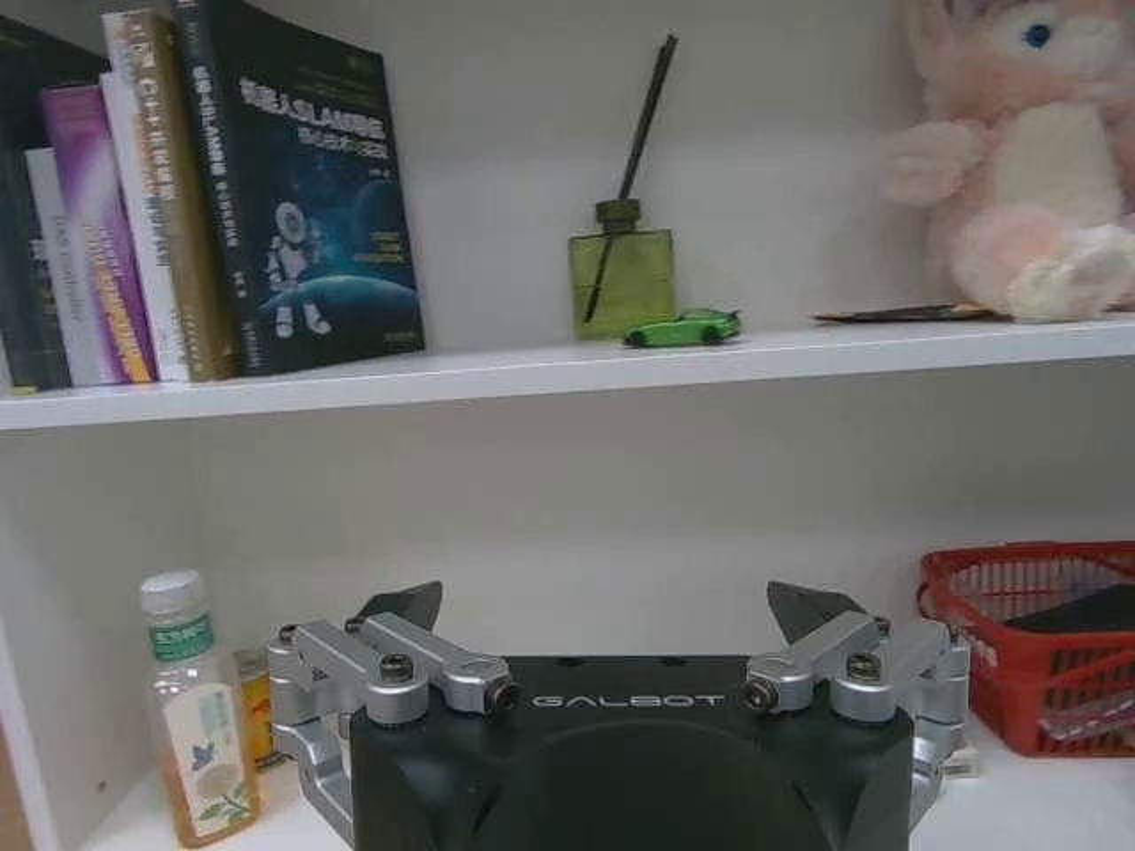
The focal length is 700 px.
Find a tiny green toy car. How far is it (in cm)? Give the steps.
Location: (683, 327)
Endpoints: (626, 334), (740, 324)
Span in the image = √((740 − 626)² + (334 − 324)²) = 114 px
Real span ≈ 7.6 cm
Depth = focal length × real span / span in the image = 700 × 7.6 / 114 = 46.7 cm
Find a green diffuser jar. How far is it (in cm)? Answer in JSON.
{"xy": [621, 281], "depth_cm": 60.6}
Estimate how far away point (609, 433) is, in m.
0.672
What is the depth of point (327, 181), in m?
0.542
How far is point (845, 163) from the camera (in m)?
0.614
